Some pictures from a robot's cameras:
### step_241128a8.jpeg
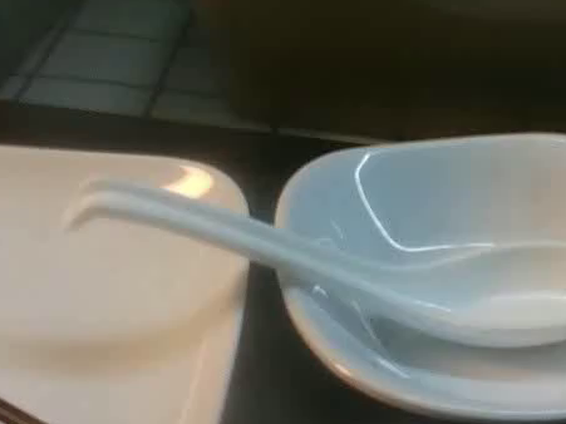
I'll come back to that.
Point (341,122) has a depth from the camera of 0.433m.
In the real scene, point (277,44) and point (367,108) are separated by 0.043m, point to point.
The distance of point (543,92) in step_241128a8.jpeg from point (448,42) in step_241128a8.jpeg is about 0.042m.
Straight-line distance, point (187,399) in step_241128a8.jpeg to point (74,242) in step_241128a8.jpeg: 0.078m.
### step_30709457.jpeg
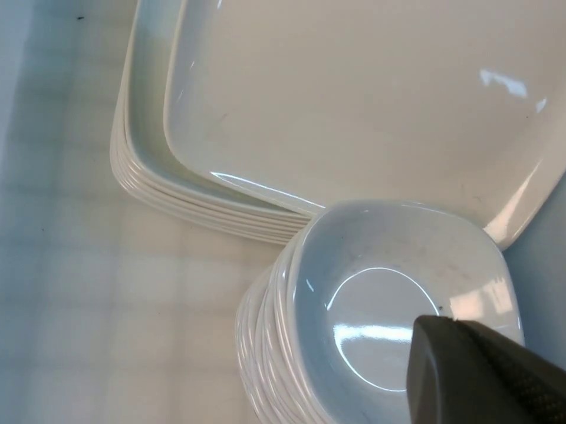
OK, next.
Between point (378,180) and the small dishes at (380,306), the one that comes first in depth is the small dishes at (380,306).
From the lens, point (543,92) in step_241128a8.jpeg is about 0.402m away.
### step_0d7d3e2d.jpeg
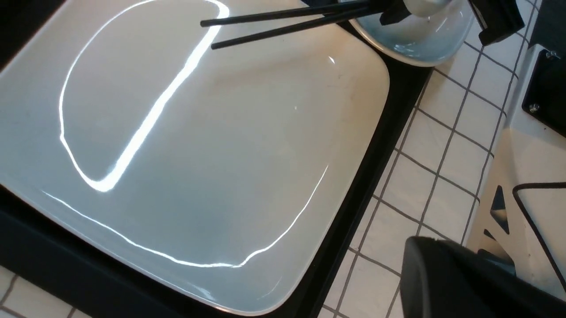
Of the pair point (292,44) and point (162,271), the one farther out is point (292,44).
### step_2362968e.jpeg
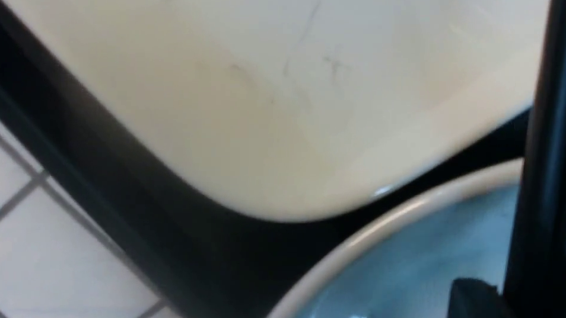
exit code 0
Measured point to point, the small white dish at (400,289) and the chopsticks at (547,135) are 0.071m apart.
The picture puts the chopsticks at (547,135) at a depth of 0.089m.
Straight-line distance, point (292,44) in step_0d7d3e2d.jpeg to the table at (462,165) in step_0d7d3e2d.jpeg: 0.184m.
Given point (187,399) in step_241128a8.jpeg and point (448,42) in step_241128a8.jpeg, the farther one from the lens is point (448,42) in step_241128a8.jpeg.
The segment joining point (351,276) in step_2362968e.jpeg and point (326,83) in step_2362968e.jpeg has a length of 0.049m.
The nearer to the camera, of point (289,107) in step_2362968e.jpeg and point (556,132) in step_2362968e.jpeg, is point (556,132) in step_2362968e.jpeg.
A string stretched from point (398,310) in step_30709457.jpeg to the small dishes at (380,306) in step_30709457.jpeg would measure 0.011m.
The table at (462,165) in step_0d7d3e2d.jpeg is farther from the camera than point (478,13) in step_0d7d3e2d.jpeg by 0.096m.
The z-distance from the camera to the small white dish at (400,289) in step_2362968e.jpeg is 0.147m.
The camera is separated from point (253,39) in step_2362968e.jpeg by 0.129m.
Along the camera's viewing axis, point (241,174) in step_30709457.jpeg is 0.346m out.
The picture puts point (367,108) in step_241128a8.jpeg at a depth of 0.425m.
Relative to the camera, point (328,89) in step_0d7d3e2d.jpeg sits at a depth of 0.328m.
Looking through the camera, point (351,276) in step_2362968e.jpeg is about 0.136m away.
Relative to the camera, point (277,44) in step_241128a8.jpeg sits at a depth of 0.405m.
